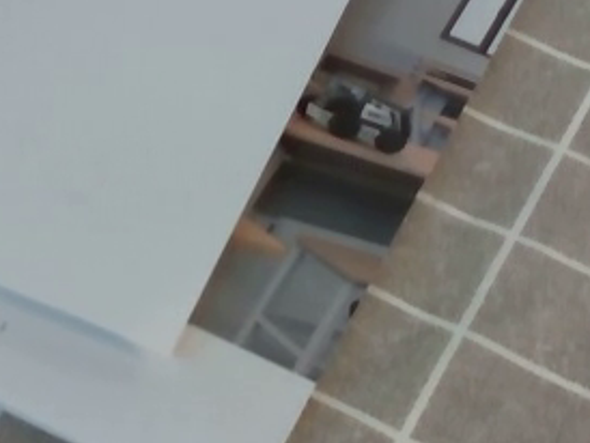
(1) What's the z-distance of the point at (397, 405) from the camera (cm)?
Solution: 36
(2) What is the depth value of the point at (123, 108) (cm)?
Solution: 39
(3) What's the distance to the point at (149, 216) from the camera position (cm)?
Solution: 36
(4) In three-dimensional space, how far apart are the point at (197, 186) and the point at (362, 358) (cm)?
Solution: 7
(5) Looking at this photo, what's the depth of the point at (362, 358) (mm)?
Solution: 368
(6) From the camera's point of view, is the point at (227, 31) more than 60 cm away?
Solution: No
